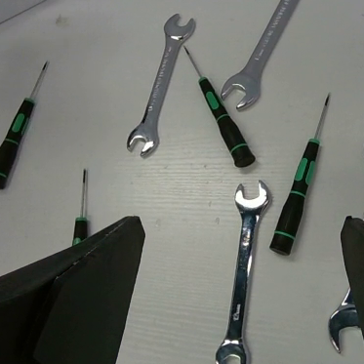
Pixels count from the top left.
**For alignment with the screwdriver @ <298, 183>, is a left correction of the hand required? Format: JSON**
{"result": false}

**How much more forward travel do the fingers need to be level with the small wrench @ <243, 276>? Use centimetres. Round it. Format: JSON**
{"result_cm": 5}

